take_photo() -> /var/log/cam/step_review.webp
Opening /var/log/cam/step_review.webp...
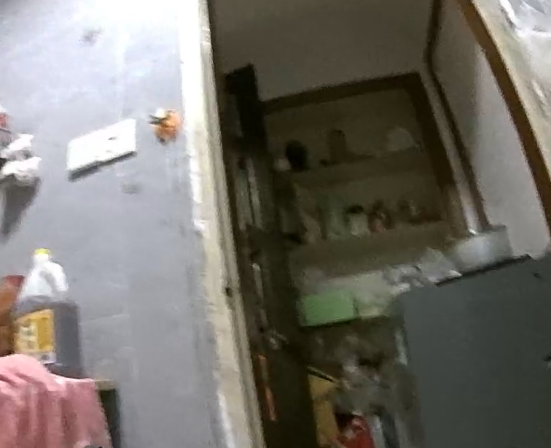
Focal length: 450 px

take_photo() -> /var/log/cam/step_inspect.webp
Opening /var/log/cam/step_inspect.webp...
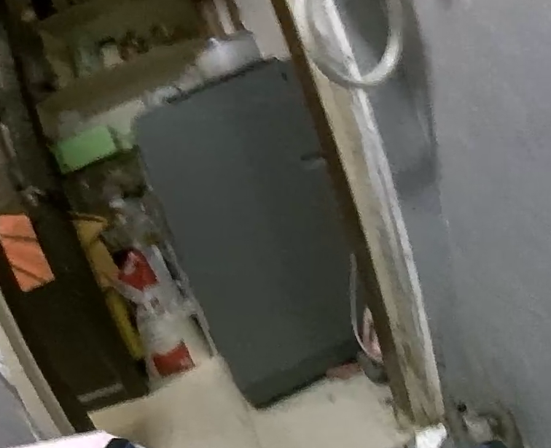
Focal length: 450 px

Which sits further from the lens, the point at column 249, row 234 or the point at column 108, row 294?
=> the point at column 108, row 294
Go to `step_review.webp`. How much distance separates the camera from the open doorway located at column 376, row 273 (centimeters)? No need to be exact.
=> roughly 210 cm
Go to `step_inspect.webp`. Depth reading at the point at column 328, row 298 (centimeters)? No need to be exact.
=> roughly 118 cm
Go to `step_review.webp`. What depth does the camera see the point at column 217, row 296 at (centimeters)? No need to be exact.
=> roughly 81 cm
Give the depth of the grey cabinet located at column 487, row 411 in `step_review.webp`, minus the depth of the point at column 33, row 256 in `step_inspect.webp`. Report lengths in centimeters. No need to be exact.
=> -44 cm
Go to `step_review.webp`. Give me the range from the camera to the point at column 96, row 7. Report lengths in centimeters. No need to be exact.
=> roughly 114 cm
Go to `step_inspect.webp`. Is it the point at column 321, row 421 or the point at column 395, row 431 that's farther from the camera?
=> the point at column 321, row 421
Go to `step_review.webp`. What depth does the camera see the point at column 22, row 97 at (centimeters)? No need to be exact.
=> roughly 109 cm
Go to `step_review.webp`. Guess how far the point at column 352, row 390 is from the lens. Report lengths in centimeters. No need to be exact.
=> roughly 162 cm
